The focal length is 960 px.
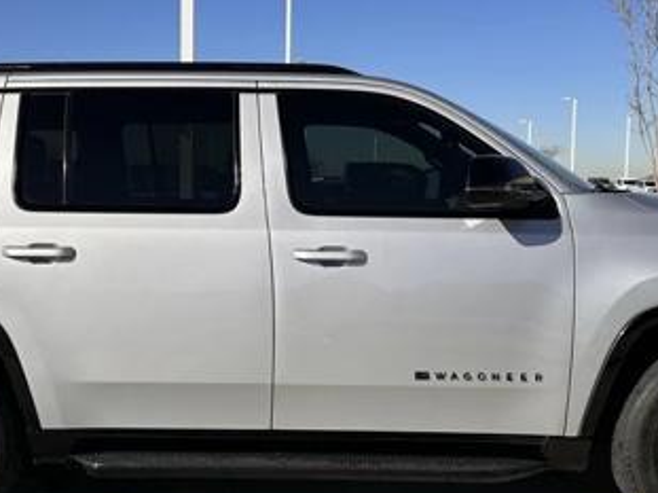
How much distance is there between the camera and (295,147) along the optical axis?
402cm

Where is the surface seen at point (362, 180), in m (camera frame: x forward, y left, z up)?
(4.01, -0.14, 0.27)

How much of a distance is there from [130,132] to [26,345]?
3.23ft

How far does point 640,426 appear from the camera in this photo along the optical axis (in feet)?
12.9

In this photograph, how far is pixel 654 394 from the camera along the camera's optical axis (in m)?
3.91

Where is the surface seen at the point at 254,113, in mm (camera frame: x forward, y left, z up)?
(4054, 314, 564)

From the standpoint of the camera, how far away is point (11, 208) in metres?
3.93

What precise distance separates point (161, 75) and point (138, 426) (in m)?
1.49

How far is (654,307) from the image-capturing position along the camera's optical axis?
3873mm

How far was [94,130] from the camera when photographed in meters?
4.05

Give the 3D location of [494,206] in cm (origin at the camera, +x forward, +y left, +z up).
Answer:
(379, -65, 16)

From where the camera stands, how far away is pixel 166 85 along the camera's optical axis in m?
4.08

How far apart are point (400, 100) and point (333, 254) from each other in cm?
76

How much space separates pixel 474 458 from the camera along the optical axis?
394 cm

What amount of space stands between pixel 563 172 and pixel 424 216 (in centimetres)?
69

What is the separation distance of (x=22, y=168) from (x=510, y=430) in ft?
7.54

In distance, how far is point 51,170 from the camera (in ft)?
13.2

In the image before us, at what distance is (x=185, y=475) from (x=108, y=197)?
3.89 feet
